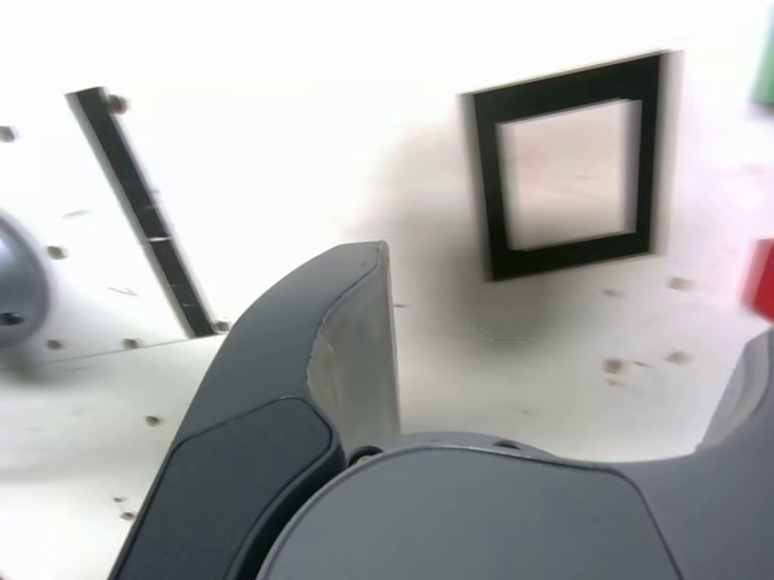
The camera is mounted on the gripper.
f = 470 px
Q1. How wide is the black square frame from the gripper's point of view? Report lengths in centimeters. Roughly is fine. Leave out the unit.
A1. 9

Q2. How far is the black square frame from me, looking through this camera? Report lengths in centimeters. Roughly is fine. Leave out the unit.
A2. 22

